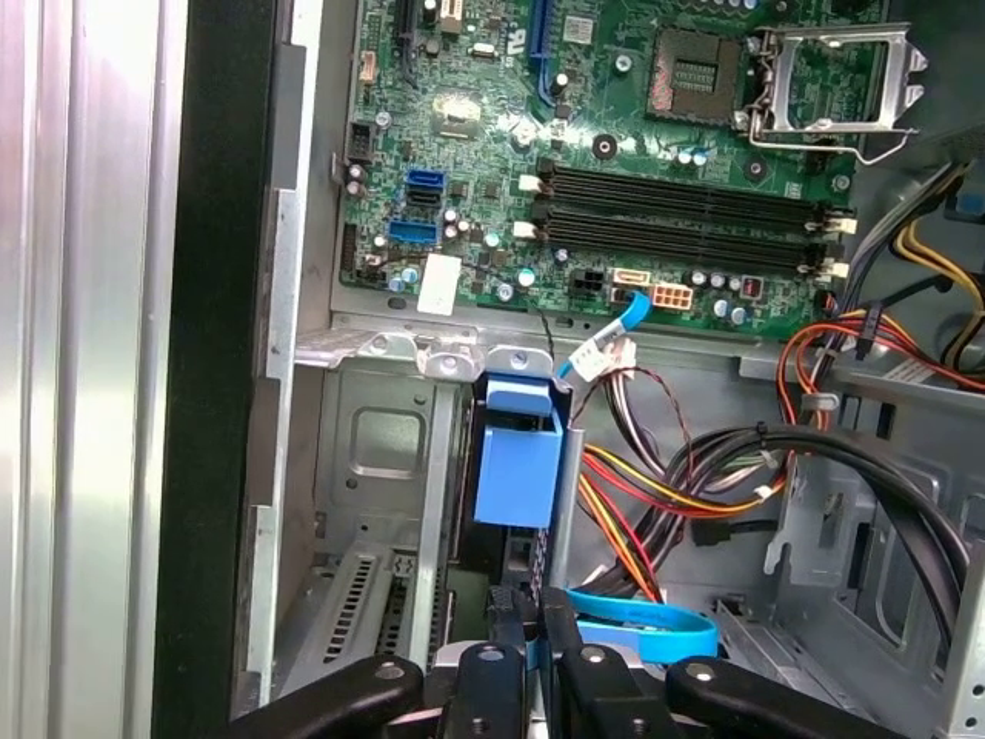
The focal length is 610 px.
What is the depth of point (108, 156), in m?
0.297
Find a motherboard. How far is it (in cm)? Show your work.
Position in the image: (556, 145)
Edge pixels: (350, 123), (853, 172)
Span in the image = √((853 − 350)² + (172 − 123)²) = 505 px
Real span ≈ 24.1 cm
Distance = focal length × real span / span in the image = 610 × 24.1 / 505 = 29.1 cm
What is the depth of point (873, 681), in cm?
24.9
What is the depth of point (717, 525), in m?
0.328
